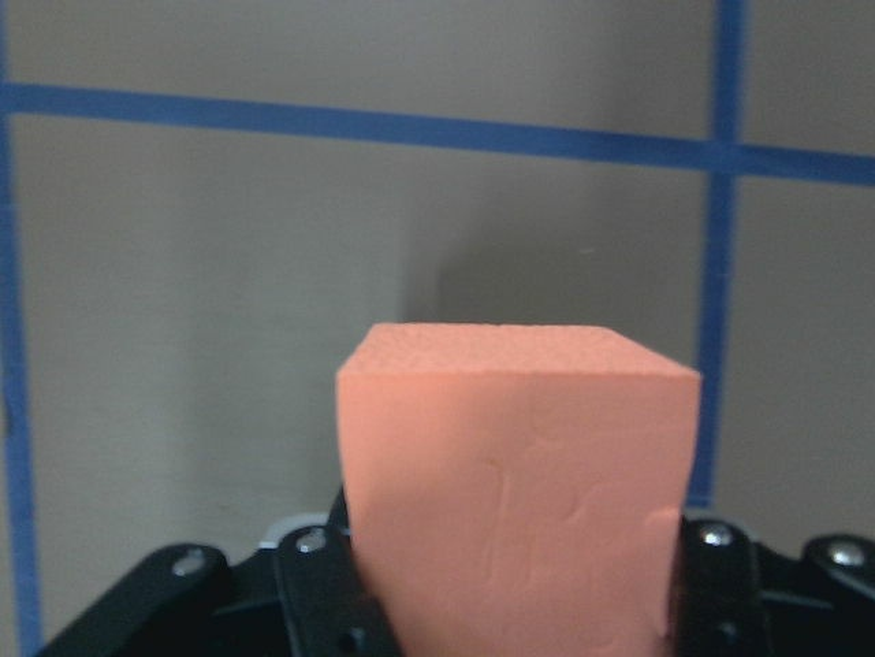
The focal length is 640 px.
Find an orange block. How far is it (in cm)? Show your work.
Location: (517, 457)
Endpoints: (346, 490), (684, 490)
Size in pixels = 684 - 346 = 338 px
Physical size ≈ 5.9 cm
Distance = focal length × physical size / size in pixels = 640 × 5.9 / 338 = 11.2 cm
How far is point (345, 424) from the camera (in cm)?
11.1
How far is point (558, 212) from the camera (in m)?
0.22
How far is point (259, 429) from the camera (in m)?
0.23
